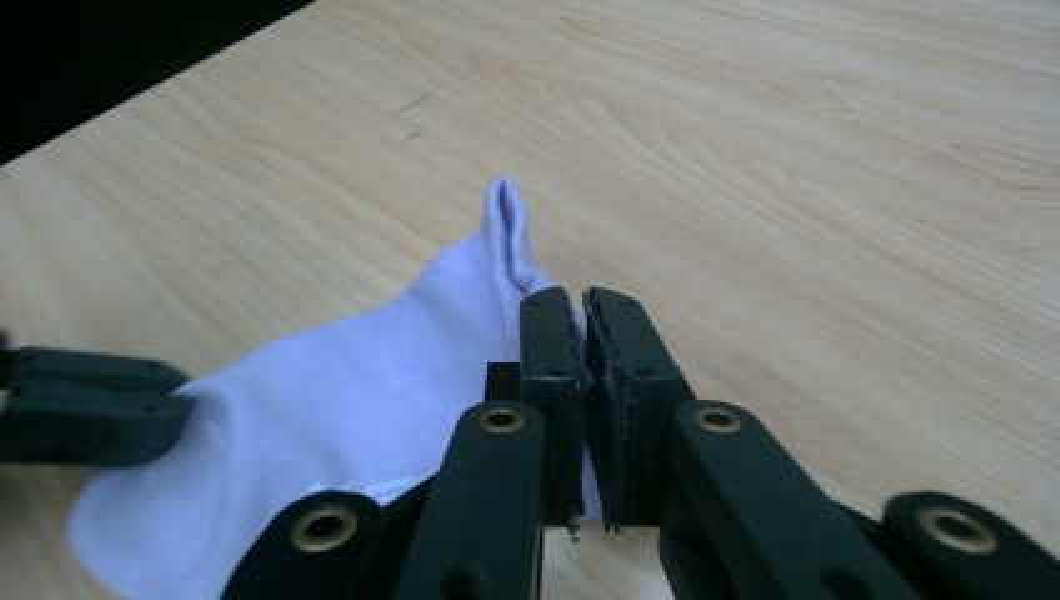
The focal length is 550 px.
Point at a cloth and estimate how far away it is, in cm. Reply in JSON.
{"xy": [328, 413], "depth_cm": 15.8}
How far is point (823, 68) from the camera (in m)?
0.240
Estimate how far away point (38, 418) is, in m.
0.128
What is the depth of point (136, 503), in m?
0.149
